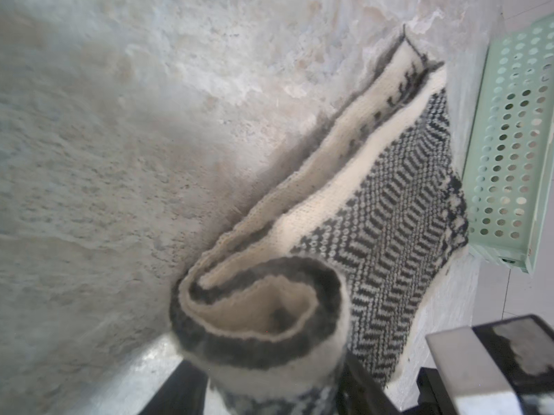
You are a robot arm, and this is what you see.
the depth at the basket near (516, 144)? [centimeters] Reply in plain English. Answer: Looking through the camera, the basket near (516, 144) is about 33.1 cm away.
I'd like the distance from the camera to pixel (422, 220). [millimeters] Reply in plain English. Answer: From the viewpoint of this photo, pixel (422, 220) is 238 mm away.
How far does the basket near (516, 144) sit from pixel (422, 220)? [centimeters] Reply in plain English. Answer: From pixel (422, 220) to the basket near (516, 144) it is 22.8 cm.
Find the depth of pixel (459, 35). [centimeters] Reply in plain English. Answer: Pixel (459, 35) sits 29.1 cm from the camera.
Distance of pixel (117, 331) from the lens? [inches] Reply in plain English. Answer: Pixel (117, 331) is at a depth of 3.4 in.
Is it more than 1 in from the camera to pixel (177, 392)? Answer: Yep
